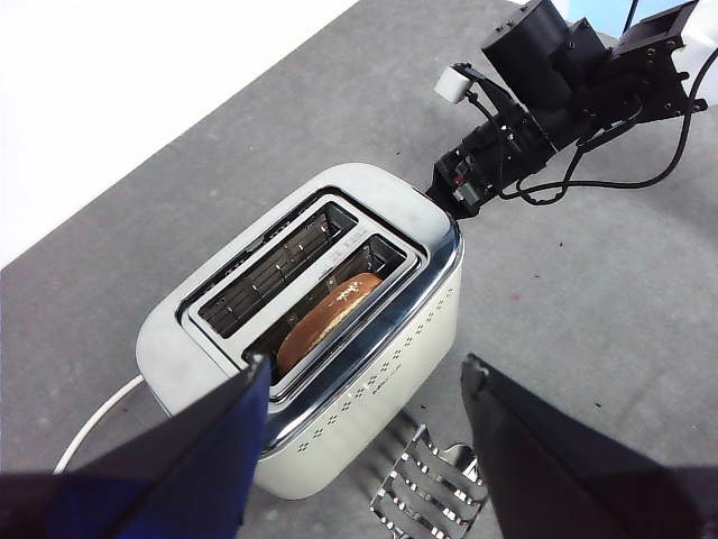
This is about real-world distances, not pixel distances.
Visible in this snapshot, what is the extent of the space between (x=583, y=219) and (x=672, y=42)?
27.3 cm

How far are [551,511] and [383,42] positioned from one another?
0.848 m

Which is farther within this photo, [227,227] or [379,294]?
[227,227]

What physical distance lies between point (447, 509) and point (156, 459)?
16.77 inches

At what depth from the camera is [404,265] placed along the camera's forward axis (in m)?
0.381

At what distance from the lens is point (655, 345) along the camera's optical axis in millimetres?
509

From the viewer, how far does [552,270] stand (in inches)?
22.39

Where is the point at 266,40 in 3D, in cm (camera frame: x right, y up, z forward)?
(-15.8, 35.8, 79.9)

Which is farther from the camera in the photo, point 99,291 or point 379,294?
point 99,291

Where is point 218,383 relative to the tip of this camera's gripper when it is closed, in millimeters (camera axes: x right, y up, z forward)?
(-101, -50, 215)

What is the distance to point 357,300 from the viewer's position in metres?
0.370

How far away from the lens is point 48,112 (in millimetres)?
602

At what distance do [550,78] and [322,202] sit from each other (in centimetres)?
20.7

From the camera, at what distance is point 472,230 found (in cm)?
61.1

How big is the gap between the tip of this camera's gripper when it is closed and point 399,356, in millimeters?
260

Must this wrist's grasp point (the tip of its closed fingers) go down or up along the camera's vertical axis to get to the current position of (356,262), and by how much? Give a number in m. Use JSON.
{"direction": "up", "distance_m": 0.033}

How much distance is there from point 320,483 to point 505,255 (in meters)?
0.318

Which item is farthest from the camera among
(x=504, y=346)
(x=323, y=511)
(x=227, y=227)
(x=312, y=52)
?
(x=312, y=52)

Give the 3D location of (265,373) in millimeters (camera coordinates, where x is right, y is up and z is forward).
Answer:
(-24, -25, 122)

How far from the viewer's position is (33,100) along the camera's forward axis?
58.2cm

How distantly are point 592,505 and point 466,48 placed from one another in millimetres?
824

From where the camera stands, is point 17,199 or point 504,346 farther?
point 17,199

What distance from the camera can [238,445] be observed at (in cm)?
10.5

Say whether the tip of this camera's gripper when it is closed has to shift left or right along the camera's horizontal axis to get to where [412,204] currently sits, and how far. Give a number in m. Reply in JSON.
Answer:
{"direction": "right", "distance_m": 0.036}

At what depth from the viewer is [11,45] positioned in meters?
0.536

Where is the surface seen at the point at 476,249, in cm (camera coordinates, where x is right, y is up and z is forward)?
(12.7, 2.4, 59.5)

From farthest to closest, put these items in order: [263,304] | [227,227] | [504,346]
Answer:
[227,227]
[504,346]
[263,304]
